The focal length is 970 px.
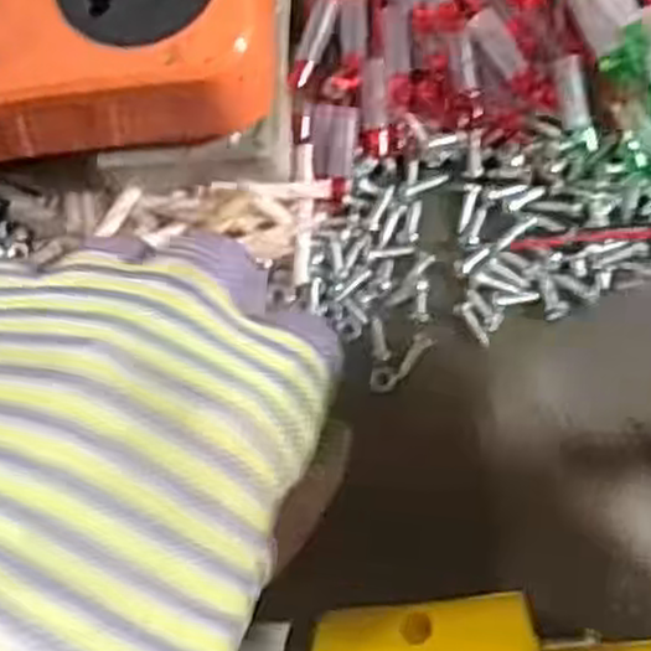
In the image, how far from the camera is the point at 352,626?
212 millimetres

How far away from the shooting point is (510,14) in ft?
0.859

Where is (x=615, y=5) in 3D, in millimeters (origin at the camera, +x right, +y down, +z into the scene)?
(72, -80, 253)

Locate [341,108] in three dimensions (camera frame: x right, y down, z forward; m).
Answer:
(0.004, -0.060, 0.274)

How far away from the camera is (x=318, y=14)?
10.68 inches

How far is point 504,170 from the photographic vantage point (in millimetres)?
278

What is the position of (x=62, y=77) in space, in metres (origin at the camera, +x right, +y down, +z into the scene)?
(-0.062, -0.058, 0.229)

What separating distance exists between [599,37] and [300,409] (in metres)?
0.138

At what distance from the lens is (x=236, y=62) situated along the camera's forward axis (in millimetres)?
229

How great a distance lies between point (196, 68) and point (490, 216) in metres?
0.095

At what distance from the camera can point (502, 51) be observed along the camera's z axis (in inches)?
10.37

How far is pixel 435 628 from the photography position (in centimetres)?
20.7

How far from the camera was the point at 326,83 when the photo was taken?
27.3cm

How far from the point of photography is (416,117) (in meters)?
0.274
